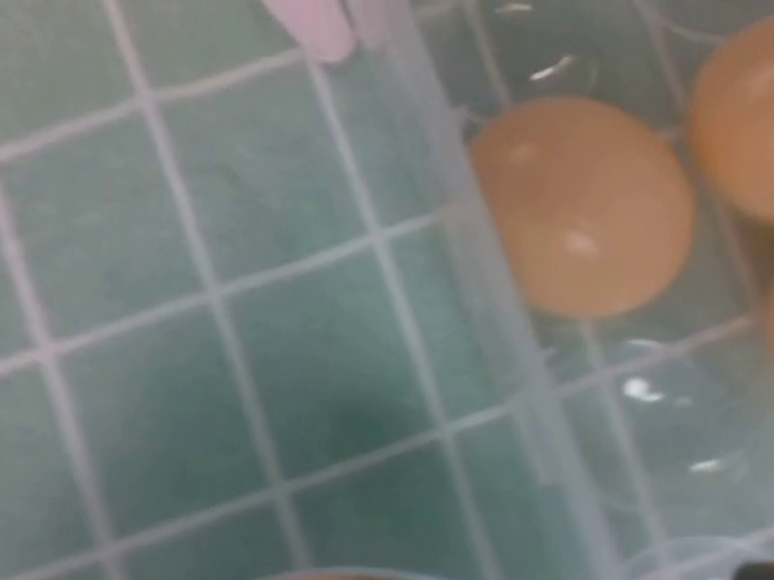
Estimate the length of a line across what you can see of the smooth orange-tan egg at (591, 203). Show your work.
Actual size ≈ 4.7 cm
Edge pixels: (552, 97), (630, 307)
Size in the image = √((630 − 552)² + (307 − 97)²) = 224 px
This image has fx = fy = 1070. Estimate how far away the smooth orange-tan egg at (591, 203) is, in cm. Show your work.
Depth = focal length × actual size ÷ size in the image = 1070 × 4.7 ÷ 224 = 22.5 cm
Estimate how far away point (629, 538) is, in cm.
25.0
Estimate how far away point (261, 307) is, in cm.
25.1
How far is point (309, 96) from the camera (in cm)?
25.7
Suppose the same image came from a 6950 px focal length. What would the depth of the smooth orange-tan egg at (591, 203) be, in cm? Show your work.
Depth = focal length × actual size ÷ size in the image = 6950 × 4.7 ÷ 224 = 145.8 cm
